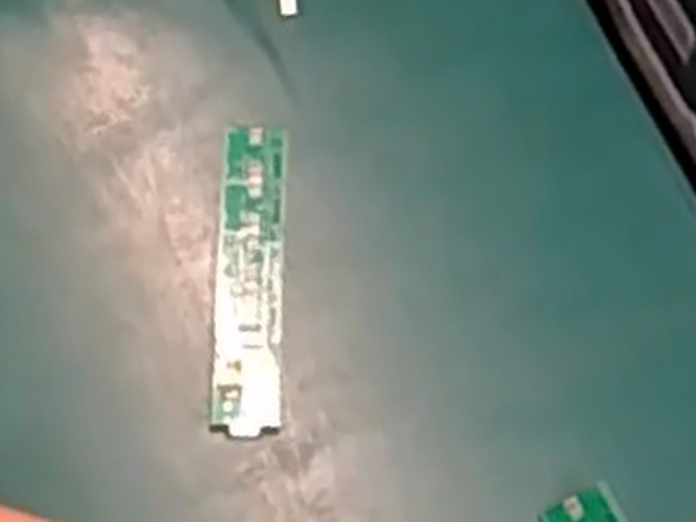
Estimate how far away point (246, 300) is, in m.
0.346
